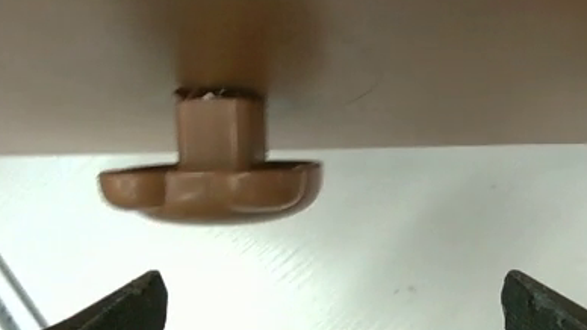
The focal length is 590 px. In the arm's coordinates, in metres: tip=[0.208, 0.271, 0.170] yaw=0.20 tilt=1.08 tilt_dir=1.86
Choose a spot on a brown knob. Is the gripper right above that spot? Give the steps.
Brown knob: at (211, 177)
Where the gripper would land: (383, 309)
Error right in the picture ≈ -0.028 m
Error up in the picture ≈ 0.026 m
Picture right, in the arm's axes = (cos(yaw), sin(yaw)) = (cos(0.20), sin(0.20)) = (0.980, 0.199)
Picture up, in the arm's axes = (-sin(yaw), cos(yaw)) = (-0.199, 0.980)
Move = error right × picture right + error up × picture up = -0.028 × (0.980, 0.199) + 0.026 × (-0.199, 0.980) = (-0.033, 0.020) m
Goal = tip + move = (0.208, 0.271) + (-0.033, 0.020) = (0.175, 0.291) m
Length of the move = √((-0.033)² + 0.020²) = 0.039 m
Lined up (within 0.02 m)? 0.039 ≥ 0.02, so no
